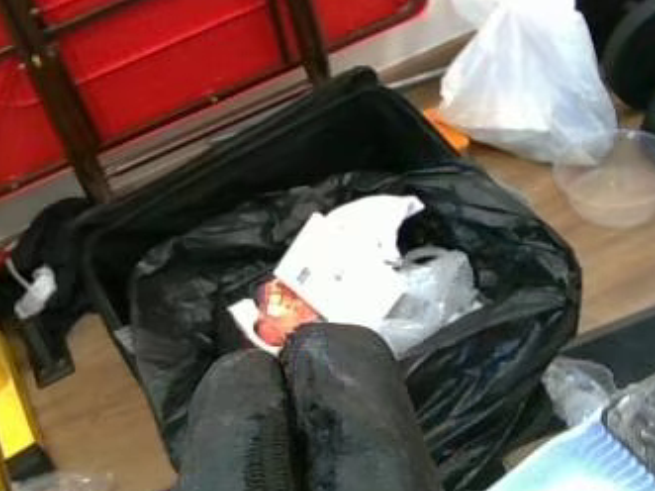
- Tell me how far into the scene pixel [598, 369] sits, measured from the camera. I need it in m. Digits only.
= 1.040
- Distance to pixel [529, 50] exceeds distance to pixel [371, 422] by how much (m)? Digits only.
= 1.227
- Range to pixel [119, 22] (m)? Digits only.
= 1.173
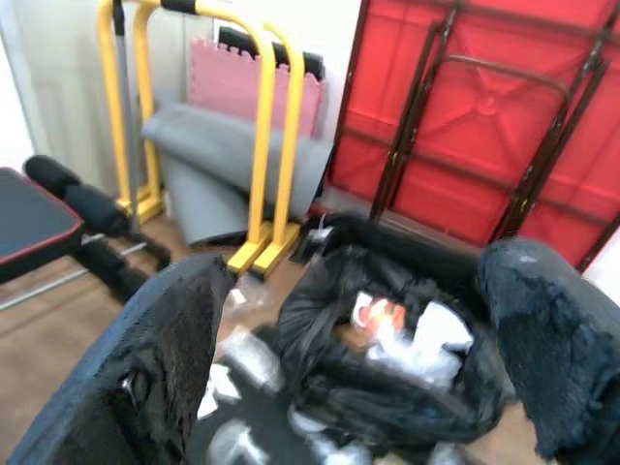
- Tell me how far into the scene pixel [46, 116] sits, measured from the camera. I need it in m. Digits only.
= 1.220
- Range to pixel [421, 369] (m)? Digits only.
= 0.863
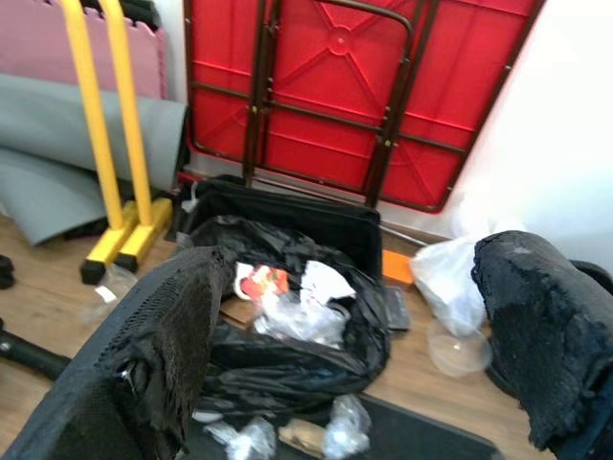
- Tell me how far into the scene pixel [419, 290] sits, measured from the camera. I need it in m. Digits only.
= 1.261
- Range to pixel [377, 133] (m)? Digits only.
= 1.130
